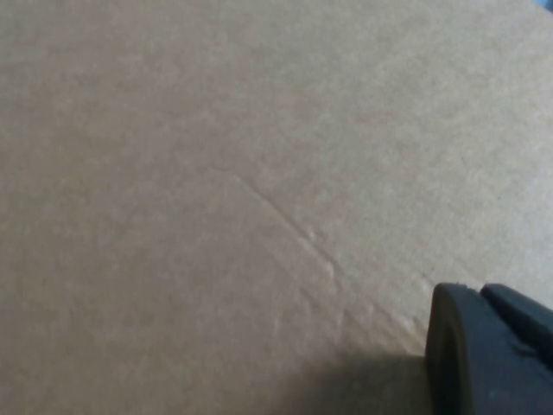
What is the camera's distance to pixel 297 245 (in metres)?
0.14

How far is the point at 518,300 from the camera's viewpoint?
4.12 inches

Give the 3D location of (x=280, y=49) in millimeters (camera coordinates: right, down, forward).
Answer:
(3, -56, 180)

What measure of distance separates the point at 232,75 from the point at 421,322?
9.4cm

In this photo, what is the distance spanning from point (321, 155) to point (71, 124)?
0.07 m

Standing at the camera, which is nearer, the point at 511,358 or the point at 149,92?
the point at 511,358

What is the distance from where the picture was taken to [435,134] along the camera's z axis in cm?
17.0

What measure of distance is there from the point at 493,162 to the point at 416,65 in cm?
4.7

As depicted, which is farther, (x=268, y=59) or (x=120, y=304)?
(x=268, y=59)

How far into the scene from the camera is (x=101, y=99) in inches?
5.82

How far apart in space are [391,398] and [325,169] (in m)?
0.07

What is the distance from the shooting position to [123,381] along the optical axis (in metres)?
0.11

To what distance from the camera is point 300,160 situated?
0.15 metres

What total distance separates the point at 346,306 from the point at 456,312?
33mm

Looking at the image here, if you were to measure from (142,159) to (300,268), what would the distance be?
5.1 centimetres

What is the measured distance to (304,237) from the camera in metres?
0.14

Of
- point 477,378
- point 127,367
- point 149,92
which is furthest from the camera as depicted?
point 149,92

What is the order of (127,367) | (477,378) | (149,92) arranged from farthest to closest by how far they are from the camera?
(149,92)
(127,367)
(477,378)

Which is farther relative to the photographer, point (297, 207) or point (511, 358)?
point (297, 207)

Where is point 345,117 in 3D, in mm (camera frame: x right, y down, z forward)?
(24, -31, 167)

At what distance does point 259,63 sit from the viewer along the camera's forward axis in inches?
6.80

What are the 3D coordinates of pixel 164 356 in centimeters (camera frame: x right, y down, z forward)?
(-2.3, 3.0, 11.3)

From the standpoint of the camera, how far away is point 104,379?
108 millimetres
